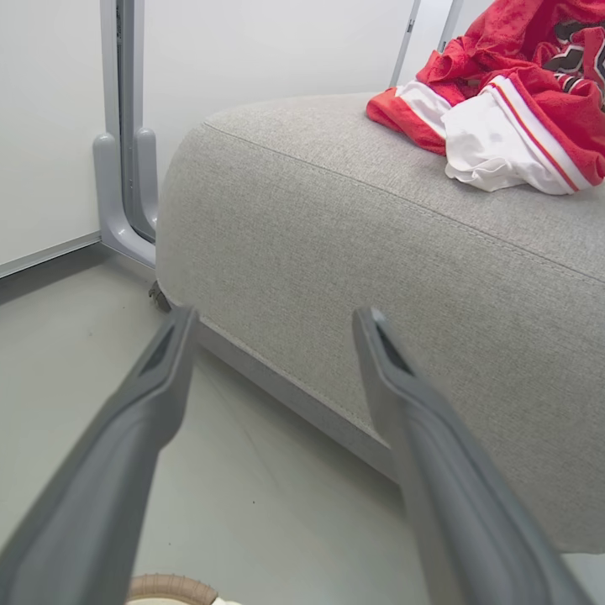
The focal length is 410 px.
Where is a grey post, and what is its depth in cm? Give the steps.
Location: (122, 169)
Endpoints: (102, 135), (153, 132)
Size in pixels = √((153 − 102)² + (135 − 132)²) = 51 px
Real size ≈ 8.7 cm
Distance from the camera = focal length × real size / size in pixels = 410 × 8.7 / 51 = 69.9 cm
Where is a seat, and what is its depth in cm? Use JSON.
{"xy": [466, 295], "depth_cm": 30.1}
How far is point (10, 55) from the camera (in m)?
0.474
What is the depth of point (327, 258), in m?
0.358
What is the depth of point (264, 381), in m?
0.492
